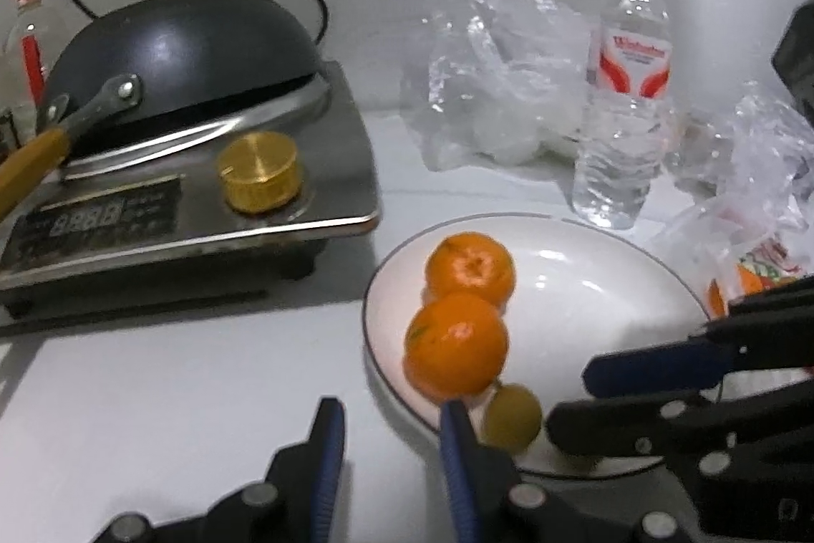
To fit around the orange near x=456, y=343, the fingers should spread 42 millimetres.
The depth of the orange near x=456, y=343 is 160 millimetres.
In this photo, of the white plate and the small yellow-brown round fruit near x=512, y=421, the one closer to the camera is the small yellow-brown round fruit.
